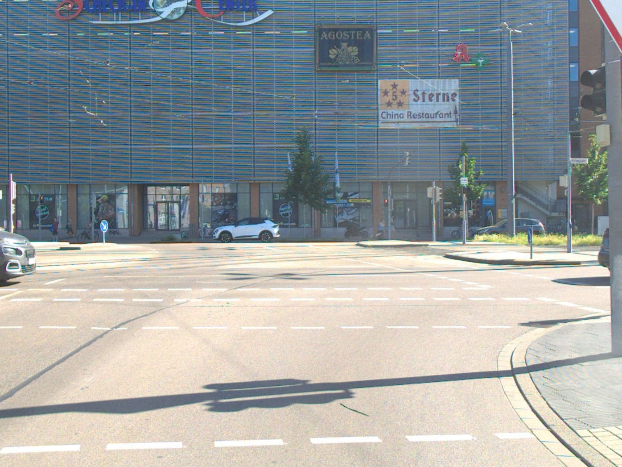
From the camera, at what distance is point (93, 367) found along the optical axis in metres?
7.30

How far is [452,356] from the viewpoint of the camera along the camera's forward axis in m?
8.31

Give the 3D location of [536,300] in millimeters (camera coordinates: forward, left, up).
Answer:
(13338, -4135, -1169)

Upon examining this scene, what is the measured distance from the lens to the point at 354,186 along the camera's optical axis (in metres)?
63.2

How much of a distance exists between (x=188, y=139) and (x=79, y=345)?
55135mm

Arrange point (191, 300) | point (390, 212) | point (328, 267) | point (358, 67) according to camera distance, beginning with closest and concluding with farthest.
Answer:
point (191, 300)
point (328, 267)
point (390, 212)
point (358, 67)

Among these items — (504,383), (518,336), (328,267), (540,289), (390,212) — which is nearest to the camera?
(504,383)

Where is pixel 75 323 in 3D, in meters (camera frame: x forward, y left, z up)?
(10.13, 3.34, -1.20)

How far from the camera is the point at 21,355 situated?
7765 mm

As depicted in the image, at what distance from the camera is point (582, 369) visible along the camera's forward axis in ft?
24.4

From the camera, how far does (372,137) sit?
205 feet

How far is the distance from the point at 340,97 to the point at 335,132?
2960 millimetres

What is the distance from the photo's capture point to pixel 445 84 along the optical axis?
6233 centimetres

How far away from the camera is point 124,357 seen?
308 inches

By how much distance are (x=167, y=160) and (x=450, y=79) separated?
2543cm

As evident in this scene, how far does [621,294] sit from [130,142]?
175 feet

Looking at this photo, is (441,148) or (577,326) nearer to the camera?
(577,326)

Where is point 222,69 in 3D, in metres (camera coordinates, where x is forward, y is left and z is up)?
(70.24, 8.67, 15.36)

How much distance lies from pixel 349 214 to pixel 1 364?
5628 cm

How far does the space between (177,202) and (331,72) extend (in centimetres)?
1780

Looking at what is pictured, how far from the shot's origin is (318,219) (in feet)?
207

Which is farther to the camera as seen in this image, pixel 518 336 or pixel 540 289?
pixel 540 289

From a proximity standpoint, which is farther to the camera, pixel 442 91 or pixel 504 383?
pixel 442 91
